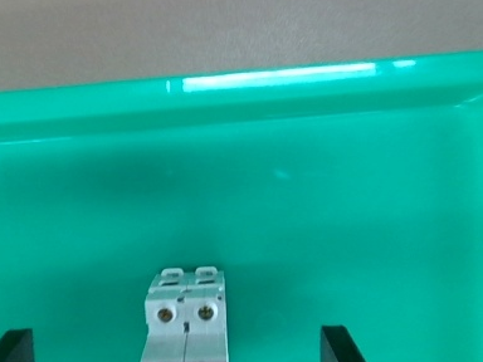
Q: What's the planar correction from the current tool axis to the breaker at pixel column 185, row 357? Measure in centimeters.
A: To line the gripper up with the breaker at pixel column 185, row 357 in its own frame, it should move 0.1 cm to the right and 2.5 cm down.
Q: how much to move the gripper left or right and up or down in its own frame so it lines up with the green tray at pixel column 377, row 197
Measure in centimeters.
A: You'd move 9.7 cm to the right and 3.0 cm up.
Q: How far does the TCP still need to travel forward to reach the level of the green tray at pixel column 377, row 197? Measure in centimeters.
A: Approx. 8.7 cm.
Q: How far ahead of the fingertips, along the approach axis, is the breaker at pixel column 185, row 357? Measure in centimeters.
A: Looks like 3.2 cm.
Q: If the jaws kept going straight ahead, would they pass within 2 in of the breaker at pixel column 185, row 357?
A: Yep
